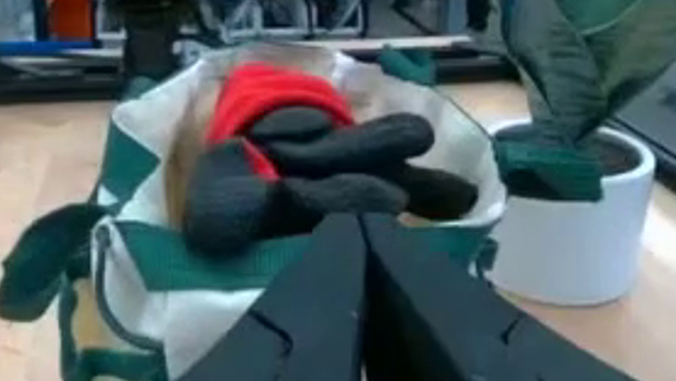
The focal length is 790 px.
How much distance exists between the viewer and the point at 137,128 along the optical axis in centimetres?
28.9

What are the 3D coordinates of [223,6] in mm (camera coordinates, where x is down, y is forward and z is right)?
(-564, 2371, -353)

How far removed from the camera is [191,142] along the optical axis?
0.300m

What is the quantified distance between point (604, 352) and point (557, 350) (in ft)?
1.203

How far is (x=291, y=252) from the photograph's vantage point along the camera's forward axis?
0.738ft

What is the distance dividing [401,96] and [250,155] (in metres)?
0.104

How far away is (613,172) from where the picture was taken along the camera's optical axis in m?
0.448

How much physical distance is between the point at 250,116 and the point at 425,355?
22.2 cm

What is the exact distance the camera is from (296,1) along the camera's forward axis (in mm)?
2438

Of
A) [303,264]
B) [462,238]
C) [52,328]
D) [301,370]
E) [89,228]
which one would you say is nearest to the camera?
[301,370]

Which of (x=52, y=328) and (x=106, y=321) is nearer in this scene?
(x=106, y=321)

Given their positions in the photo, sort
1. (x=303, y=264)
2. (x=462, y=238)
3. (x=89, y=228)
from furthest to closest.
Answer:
1. (x=89, y=228)
2. (x=462, y=238)
3. (x=303, y=264)

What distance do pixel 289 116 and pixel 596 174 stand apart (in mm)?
104

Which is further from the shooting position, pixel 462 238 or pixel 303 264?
pixel 462 238

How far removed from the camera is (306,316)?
0.076m

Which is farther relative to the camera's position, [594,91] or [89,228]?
[594,91]

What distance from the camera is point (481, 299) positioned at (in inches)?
3.18

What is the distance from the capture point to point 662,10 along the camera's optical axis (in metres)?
0.366

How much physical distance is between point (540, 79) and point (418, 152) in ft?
0.654

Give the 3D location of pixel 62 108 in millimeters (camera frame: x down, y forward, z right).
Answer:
(-75, 712, -255)

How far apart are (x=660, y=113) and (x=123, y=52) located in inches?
113.38

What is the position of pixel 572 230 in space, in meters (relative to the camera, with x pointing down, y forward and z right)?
(0.020, 0.429, 0.121)

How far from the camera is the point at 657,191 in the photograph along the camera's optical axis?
0.591 meters
